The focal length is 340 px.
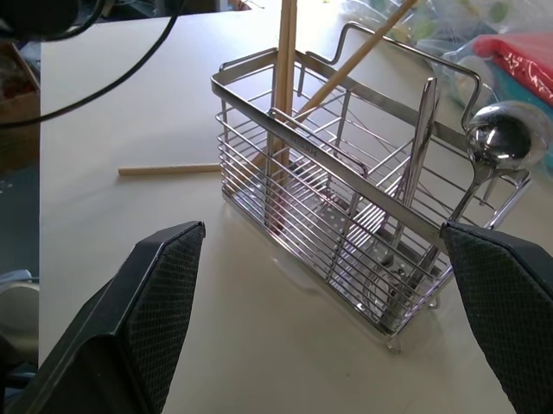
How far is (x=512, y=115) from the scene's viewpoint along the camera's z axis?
0.191 m

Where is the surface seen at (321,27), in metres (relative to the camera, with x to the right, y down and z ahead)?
(0.098, -0.355, 0.666)

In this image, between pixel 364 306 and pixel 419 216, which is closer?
pixel 419 216

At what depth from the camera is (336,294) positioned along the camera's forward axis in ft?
0.947

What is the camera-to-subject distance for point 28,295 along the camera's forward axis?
407 mm

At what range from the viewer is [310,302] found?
0.288m

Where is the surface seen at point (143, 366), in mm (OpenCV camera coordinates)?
(-23, 29, 61)

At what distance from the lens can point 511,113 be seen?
0.630 feet

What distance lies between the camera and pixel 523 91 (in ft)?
1.381

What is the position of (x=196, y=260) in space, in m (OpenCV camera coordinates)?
(-0.022, 0.015, 0.098)

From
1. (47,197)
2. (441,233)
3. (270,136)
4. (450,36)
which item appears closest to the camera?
(441,233)

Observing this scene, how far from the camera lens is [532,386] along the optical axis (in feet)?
0.211

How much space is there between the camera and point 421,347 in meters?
0.266

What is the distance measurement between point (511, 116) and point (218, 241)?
0.245m

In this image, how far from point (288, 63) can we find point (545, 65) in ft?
1.134

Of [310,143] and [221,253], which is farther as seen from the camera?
[221,253]

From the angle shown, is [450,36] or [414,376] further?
[450,36]

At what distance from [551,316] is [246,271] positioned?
10.13 inches

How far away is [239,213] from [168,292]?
272 millimetres

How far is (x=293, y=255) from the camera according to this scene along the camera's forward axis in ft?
1.018

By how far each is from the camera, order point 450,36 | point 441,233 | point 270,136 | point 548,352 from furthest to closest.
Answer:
point 450,36, point 270,136, point 441,233, point 548,352
